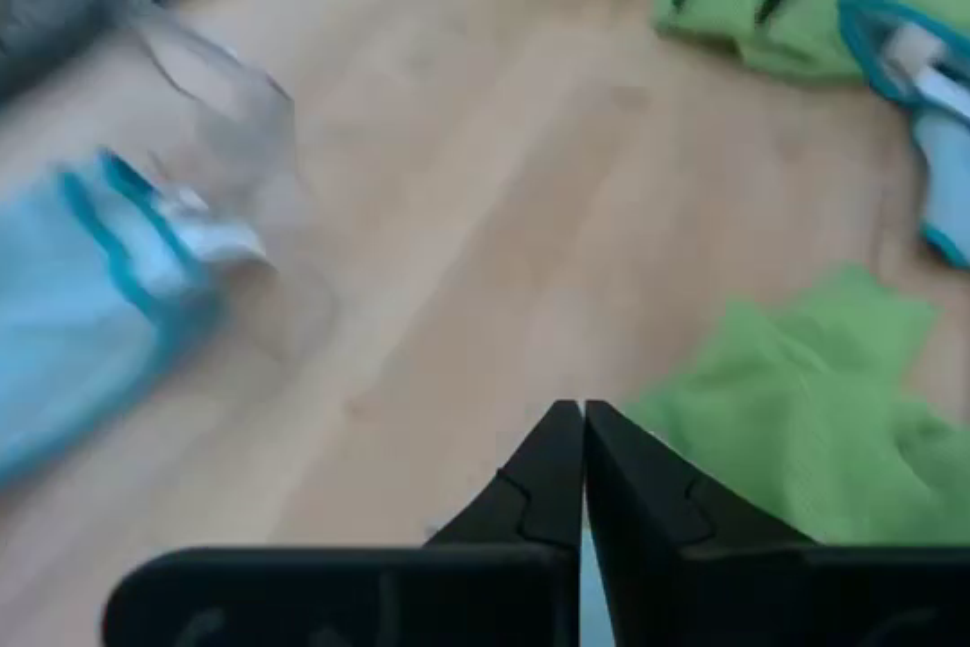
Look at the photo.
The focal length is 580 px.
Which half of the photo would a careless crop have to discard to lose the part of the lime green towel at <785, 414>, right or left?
right
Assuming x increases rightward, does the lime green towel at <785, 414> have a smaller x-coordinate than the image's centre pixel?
no
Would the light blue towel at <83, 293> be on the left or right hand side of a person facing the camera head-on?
right
